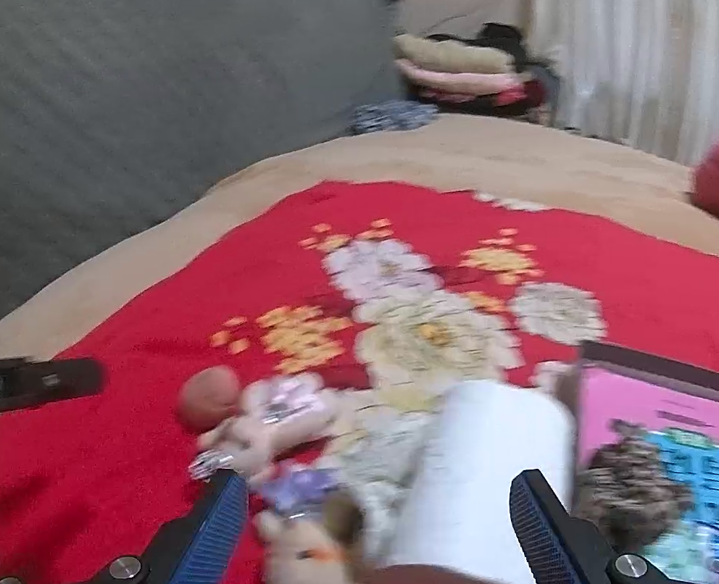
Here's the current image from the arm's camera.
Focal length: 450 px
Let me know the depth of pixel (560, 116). Seen from the camera, pixel (560, 116) lies at a depth of 2421 mm.
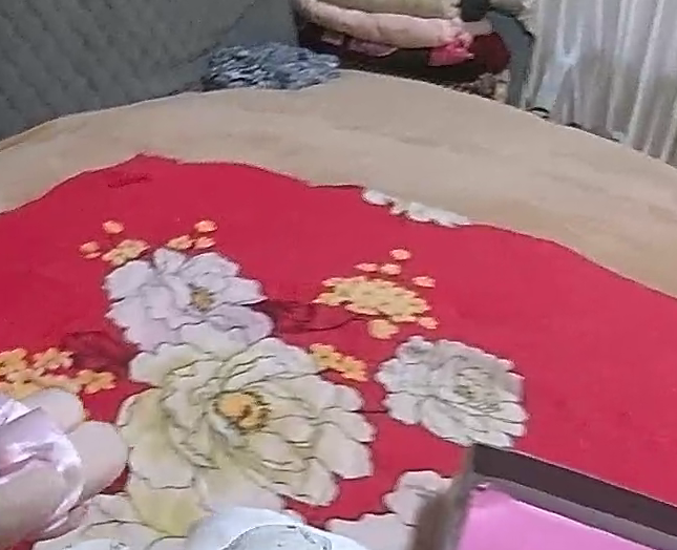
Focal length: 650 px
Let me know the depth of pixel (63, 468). Seen from the camera, pixel (63, 468) lies at a depth of 168 mm.
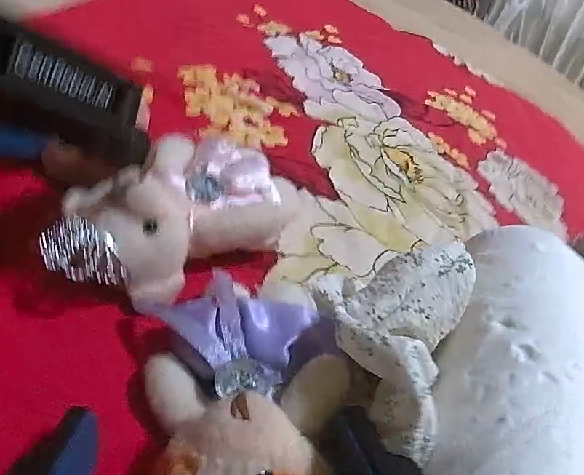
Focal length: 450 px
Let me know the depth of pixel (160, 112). Seen from the camera, pixel (160, 112) lies at a depth of 251 mm.
